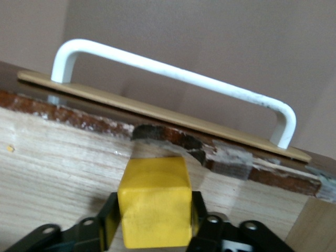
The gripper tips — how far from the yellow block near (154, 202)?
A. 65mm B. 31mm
B. 31mm
